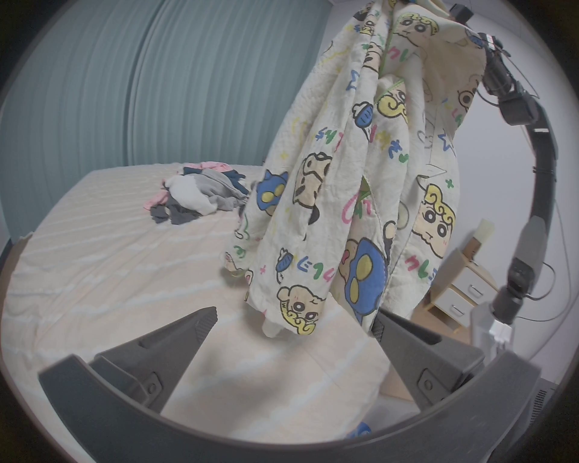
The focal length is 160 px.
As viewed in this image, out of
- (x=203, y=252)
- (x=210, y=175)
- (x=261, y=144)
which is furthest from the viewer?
(x=261, y=144)

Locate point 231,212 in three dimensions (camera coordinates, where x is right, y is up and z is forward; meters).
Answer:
(-0.192, 0.064, 0.503)

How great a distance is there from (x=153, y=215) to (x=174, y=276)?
9.42 inches

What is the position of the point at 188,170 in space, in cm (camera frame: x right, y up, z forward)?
(-36.3, 22.0, 48.6)

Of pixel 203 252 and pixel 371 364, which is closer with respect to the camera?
pixel 371 364

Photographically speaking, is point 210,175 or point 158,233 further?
point 210,175

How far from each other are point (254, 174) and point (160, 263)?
0.899 metres

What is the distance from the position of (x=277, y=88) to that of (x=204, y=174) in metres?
1.569

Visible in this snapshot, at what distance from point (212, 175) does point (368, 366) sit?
0.634 metres

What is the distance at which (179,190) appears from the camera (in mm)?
384

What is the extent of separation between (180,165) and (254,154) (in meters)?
0.913

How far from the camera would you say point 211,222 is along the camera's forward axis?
429 millimetres

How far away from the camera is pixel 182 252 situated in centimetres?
30.1

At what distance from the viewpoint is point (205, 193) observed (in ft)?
1.400

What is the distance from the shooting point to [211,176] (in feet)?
1.563

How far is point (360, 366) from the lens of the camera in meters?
0.187

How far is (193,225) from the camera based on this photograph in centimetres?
39.0

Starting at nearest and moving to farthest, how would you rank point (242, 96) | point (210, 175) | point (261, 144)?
1. point (210, 175)
2. point (242, 96)
3. point (261, 144)

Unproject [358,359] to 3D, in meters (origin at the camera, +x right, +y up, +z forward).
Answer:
(0.113, -0.208, 0.197)

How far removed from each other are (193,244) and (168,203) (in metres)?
0.157

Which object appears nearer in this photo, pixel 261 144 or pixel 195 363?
pixel 195 363

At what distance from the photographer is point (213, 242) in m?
0.356

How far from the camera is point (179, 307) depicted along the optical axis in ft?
0.662
